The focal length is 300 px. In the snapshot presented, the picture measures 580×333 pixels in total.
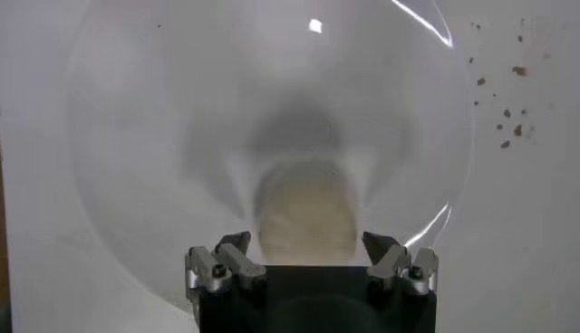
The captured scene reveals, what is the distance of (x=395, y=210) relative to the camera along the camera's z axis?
264mm

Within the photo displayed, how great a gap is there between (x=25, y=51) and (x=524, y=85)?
1.391 ft

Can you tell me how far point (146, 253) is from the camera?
0.24 meters

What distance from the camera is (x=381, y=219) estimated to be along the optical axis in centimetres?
26.3

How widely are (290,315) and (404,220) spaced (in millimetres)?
170

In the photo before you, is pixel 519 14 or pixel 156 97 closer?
pixel 156 97

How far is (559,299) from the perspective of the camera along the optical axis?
293 mm

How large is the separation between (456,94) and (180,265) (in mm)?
274

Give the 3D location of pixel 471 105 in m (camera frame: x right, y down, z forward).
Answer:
(0.162, -0.057, 0.268)

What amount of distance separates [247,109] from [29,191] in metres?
0.18

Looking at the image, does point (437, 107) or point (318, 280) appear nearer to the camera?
point (318, 280)

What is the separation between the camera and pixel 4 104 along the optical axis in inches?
8.86

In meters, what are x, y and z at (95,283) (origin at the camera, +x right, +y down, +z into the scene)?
(-0.161, 0.094, 0.239)

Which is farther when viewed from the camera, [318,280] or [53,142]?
[53,142]

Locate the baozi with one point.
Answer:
[306, 213]

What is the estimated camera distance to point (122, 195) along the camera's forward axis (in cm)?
22.8

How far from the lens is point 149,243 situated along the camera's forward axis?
235mm

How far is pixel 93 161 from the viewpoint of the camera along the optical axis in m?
0.22
